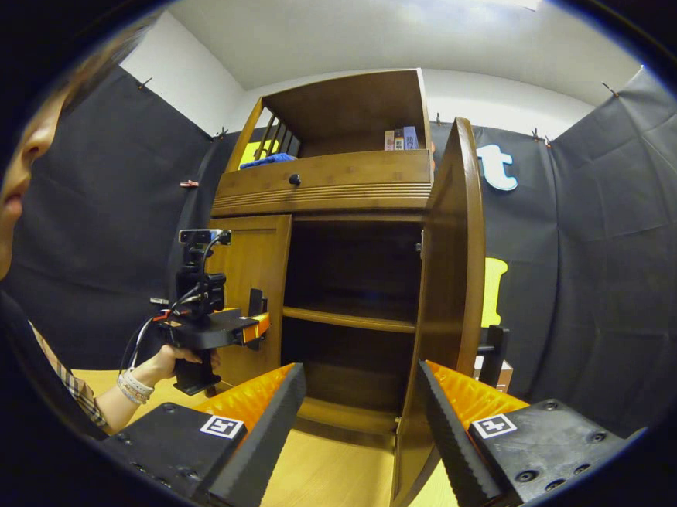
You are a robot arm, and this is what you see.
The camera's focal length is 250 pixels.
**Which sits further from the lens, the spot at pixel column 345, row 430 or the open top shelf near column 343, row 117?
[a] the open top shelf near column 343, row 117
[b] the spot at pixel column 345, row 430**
a

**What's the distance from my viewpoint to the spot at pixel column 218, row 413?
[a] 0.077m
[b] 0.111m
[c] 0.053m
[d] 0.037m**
a

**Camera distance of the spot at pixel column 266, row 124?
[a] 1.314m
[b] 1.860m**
a

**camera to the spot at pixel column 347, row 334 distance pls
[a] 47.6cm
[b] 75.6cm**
b

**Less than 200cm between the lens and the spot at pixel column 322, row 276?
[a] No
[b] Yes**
b

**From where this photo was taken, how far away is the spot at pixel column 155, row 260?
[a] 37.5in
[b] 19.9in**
a

